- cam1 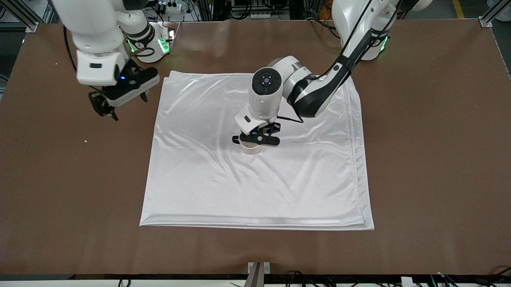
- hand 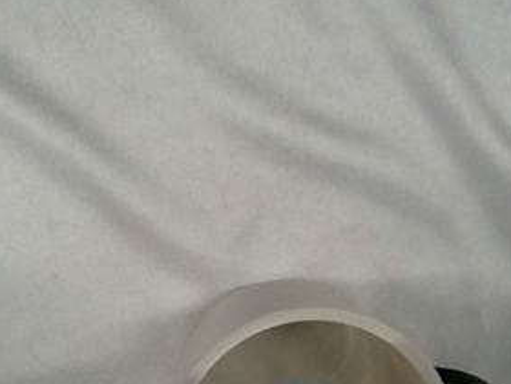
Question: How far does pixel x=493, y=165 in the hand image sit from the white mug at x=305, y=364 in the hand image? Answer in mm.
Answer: About 118 millimetres

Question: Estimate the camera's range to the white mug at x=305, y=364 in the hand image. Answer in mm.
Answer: About 303 millimetres

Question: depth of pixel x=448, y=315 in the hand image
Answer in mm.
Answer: About 314 millimetres

